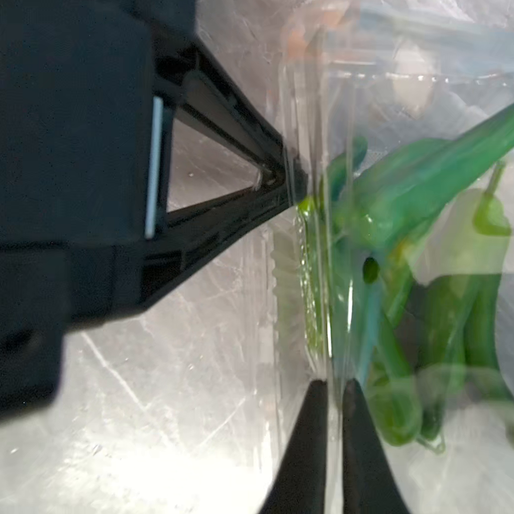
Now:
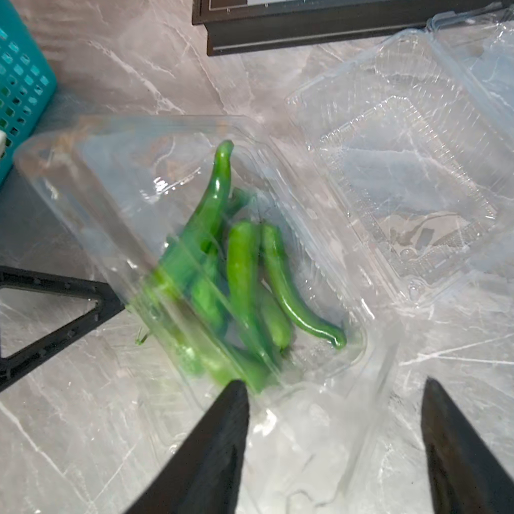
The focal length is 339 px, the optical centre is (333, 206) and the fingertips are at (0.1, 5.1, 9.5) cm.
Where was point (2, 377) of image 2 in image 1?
[170, 262]
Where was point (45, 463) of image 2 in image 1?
[117, 387]
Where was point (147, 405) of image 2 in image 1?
[276, 338]
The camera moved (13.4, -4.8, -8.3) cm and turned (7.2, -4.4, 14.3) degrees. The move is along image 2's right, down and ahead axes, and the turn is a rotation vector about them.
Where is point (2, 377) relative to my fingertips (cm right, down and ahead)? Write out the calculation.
In image 1: (170, 262)
Lens distortion: small
Corrected for the turn = (170, 262) rotated by (-7.2, 4.4, -14.3) degrees = (220, 340)
Parallax in x = 220 − 2 = 218 px
Pixels from centre = 220 − 333 = -113 px
Depth = (focal length × move right − pixels from centre × move ahead) ÷ parallax = (339 × 13.4 − (-113) × (-8.3)) ÷ 218 = (4542.6 − 937.9) ÷ 218 = 3604.7 ÷ 218 = 16.5 cm
Right of the camera ≈ -16.2 cm
Down from the camera ≈ 7.8 cm
Offset = (right, down, depth) − fingertips = (-16.2, 7.8, 16.5) − (0.1, 5.1, 9.5) = (-16.3, 2.7, 7.0) cm
Would the fingertips close on that exact spot? no
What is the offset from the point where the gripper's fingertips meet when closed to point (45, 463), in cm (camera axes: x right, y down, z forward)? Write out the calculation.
In image 1: (117, 387)
Lens distortion: small
Corrected for the turn = (117, 387) rotated by (-7.2, 4.4, -14.3) degrees = (193, 485)
Parallax in x = 193 − 45 = 148 px
Pixels from centre = 193 − 333 = -140 px
Depth = (focal length × move right − pixels from centre × move ahead) ÷ parallax = (339 × 13.4 − (-140) × (-8.3)) ÷ 148 = (4542.6 − 1162) ÷ 148 = 3380.6 ÷ 148 = 22.8 cm
Right of the camera ≈ -19.5 cm
Down from the camera ≈ 16.2 cm
Offset = (right, down, depth) − fingertips = (-19.5, 16.2, 22.8) − (0.1, 5.1, 9.5) = (-19.6, 11.1, 13.3) cm
Would the fingertips close on that exact spot? no
